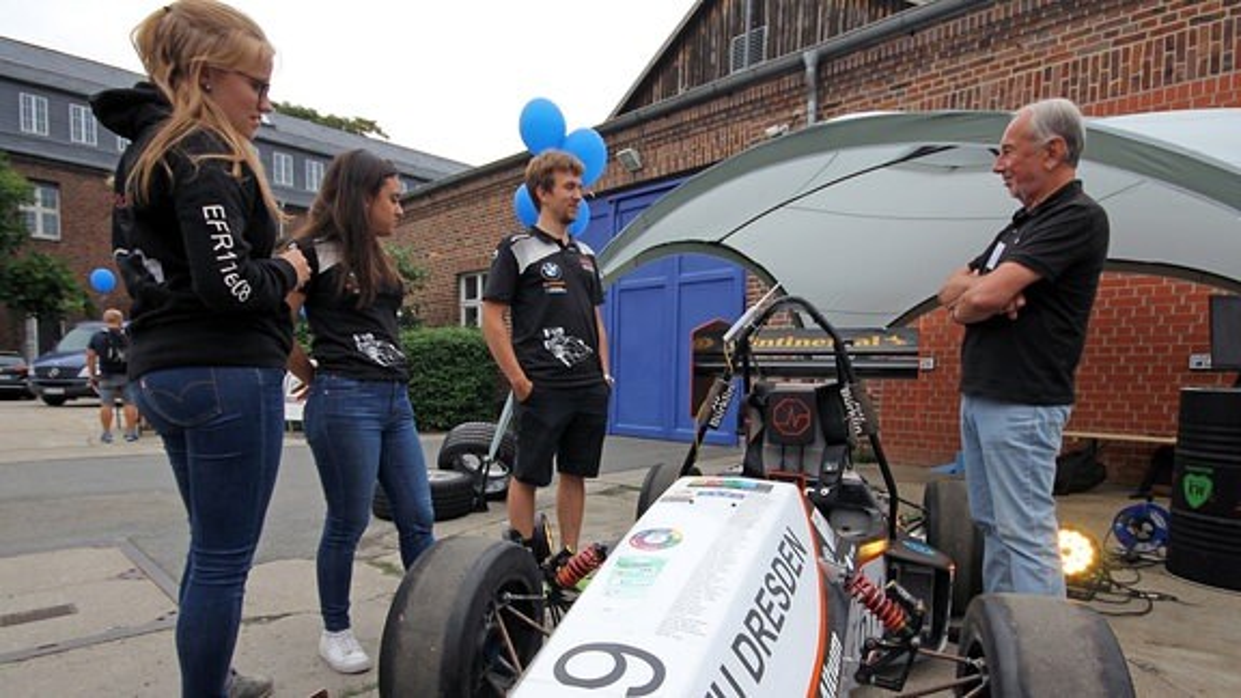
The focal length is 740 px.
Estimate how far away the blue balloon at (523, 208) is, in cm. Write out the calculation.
Edges: (518, 186), (531, 226)
Actual span ~ 33.7 cm
Span in the image = sqrt((531 - 518)**2 + (226 - 186)**2) = 42 px
Distance = focal length * actual span / span in the image = 740 * 33.7 / 42 = 593.8 cm
